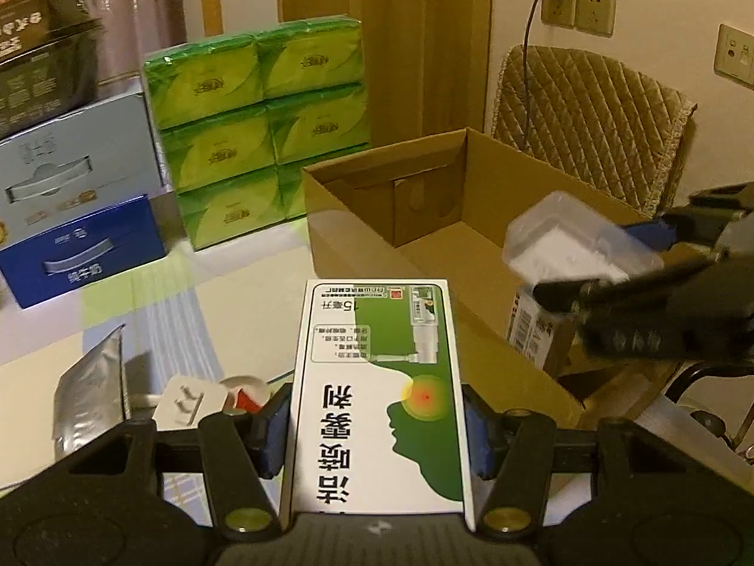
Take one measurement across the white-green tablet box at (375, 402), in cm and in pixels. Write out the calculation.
Real size ≈ 4.8 cm
Edge pixels: (292, 402), (462, 404)
Size in the image = √((462 - 292)² + (404 - 402)²) = 170 px
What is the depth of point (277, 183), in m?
0.531
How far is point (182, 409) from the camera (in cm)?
30.5
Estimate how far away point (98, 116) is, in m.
0.383
